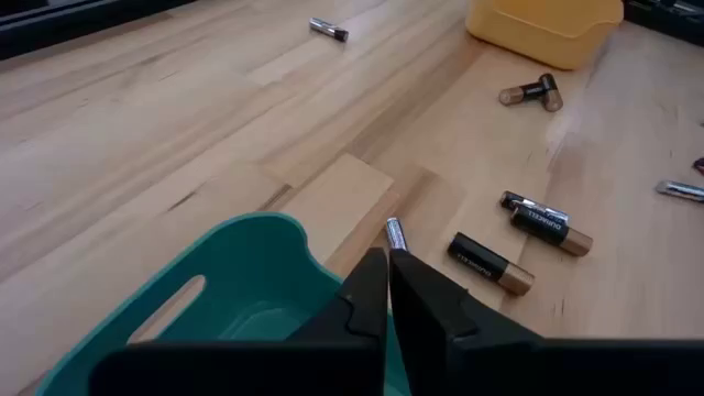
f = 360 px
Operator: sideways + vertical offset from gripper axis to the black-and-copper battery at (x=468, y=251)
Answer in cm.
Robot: Right by 5.6 cm, down by 4.3 cm
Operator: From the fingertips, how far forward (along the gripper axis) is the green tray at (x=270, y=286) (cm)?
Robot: About 4.4 cm
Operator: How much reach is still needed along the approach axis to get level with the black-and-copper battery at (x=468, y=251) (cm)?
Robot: About 8.8 cm
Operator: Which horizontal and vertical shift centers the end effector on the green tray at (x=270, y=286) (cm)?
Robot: Left by 4.9 cm, down by 3.8 cm
